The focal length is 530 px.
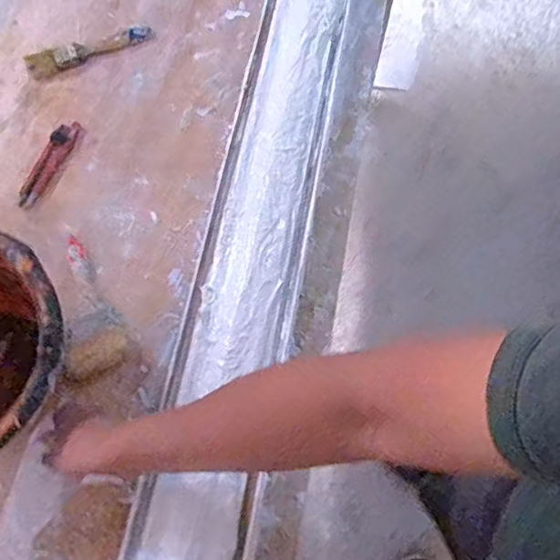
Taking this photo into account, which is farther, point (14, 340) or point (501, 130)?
point (501, 130)

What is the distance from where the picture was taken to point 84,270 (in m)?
0.692

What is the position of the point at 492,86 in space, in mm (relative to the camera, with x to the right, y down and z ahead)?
(720, -658, 1804)

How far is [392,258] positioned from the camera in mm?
1558

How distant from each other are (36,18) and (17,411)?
26.78 inches

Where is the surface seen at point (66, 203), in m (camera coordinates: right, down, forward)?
(-0.296, -0.105, 0.735)

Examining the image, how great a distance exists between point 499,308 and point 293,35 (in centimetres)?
105.7

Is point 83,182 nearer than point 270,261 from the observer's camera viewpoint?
No

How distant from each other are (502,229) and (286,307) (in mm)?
1206

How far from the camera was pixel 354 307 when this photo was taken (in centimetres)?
151.2

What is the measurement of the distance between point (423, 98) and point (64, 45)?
4.097 feet

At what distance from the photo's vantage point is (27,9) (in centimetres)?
87.9

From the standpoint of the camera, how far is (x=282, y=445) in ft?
1.352

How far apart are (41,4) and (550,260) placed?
142.3 centimetres

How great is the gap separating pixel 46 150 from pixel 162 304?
29.5 centimetres

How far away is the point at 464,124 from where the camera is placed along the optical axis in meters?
1.746

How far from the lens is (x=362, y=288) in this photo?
1.523 m

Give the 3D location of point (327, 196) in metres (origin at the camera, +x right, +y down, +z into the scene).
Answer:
(0.066, -0.115, 0.735)

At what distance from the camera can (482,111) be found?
1.766 meters

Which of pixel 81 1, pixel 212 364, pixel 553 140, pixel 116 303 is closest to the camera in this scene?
pixel 212 364

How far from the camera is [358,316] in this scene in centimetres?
151.1

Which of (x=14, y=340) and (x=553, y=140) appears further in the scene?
(x=553, y=140)

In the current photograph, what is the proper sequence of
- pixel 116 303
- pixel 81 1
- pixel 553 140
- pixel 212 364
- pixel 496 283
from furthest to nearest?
1. pixel 553 140
2. pixel 496 283
3. pixel 81 1
4. pixel 116 303
5. pixel 212 364
